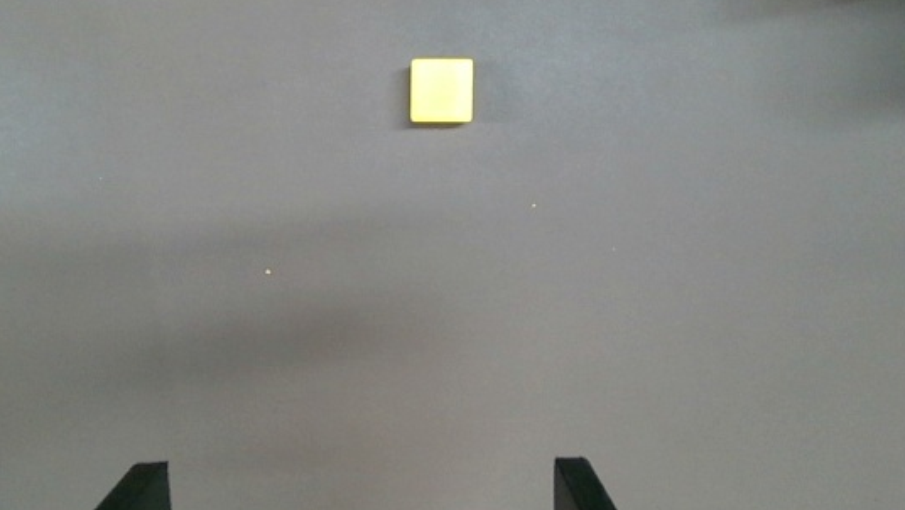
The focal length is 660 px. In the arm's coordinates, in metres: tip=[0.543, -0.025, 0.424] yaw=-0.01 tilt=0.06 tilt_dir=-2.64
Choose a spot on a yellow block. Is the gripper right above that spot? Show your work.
Yellow block: at (441, 83)
Going straight down, the gripper lands at: (412, 232)
Error right in the picture ≈ 0.026 m
Error up in the picture ≈ 0.126 m
Picture right, in the arm's axes = (cos(yaw), sin(yaw)) = (cos(-0.01), sin(-0.01)) = (1.000, -0.010)
Picture up, in the arm's axes = (-sin(yaw), cos(yaw)) = (0.010, 1.000)
Move = error right * picture right + error up * picture up = 0.026 * (1.000, -0.010) + 0.126 * (0.010, 1.000) = (0.027, 0.126) m
Goal = tip + move = (0.543, -0.025) + (0.027, 0.126) = (0.570, 0.101) m
Distance to move = sqrt(0.027^2 + 0.126^2) = 0.129 m
Lined up (within 0.02 m)? 0.129 >= 0.02, so no
